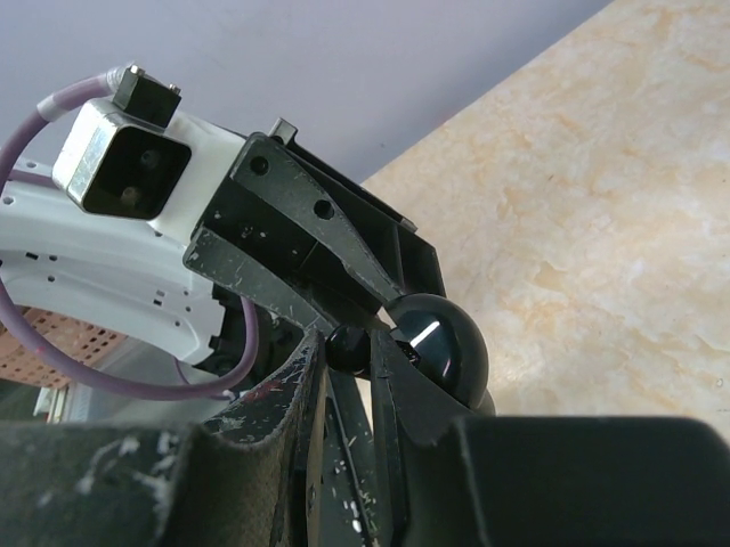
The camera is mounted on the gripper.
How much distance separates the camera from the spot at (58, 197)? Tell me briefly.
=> About 290 millimeters.
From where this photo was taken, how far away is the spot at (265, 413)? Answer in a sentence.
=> The camera is 80 millimeters from the spot at (265, 413).
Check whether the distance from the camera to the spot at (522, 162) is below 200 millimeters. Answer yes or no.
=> No.
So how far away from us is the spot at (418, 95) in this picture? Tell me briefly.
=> Estimated at 695 millimeters.
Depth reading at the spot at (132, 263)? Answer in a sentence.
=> I'd estimate 329 millimeters.
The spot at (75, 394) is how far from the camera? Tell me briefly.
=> Estimated at 835 millimeters.
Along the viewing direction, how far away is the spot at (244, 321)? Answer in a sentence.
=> It's about 456 millimeters away.
